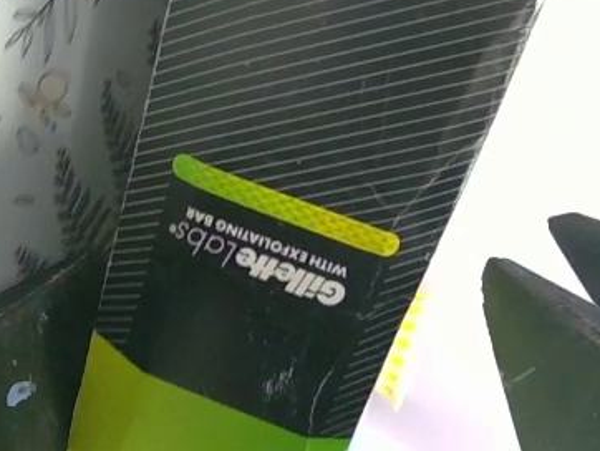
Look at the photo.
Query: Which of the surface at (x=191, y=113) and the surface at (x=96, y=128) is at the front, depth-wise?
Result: the surface at (x=191, y=113)
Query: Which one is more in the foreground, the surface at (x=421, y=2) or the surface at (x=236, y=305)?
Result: the surface at (x=421, y=2)
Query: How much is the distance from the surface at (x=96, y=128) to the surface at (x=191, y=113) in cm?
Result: 4.0 cm
